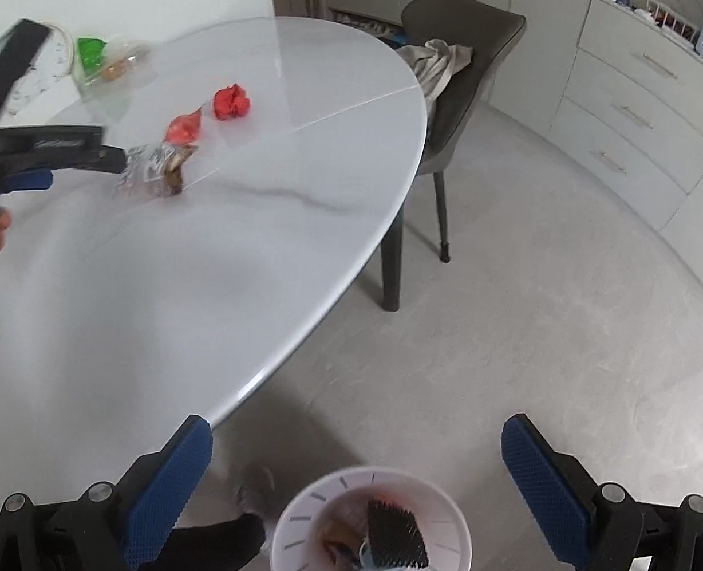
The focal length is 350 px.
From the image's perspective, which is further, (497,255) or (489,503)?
(497,255)

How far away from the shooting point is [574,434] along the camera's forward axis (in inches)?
33.95

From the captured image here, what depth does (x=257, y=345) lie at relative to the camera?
253 millimetres

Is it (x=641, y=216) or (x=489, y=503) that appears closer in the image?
(x=489, y=503)

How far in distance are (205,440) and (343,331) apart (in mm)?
977

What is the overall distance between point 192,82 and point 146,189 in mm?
343

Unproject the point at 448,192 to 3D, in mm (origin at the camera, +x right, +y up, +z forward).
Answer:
(398, 392, 1396)

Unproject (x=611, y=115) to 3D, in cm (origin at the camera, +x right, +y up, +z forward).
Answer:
(120.6, 83.8, 118.5)

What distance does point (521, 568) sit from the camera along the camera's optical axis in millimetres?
660

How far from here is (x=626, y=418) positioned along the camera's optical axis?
869 millimetres

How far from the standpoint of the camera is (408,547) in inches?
16.73

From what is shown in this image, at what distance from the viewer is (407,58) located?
80.5cm

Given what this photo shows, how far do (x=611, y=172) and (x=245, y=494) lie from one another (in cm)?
205.0

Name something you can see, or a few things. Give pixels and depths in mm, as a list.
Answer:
- brown wrapper (157, 169): 334 mm
- white trash bin (300, 561): 395 mm

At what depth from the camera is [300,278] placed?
0.928 ft

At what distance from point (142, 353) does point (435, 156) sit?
0.801 metres

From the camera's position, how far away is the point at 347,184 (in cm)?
34.1

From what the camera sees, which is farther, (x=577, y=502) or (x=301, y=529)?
(x=301, y=529)
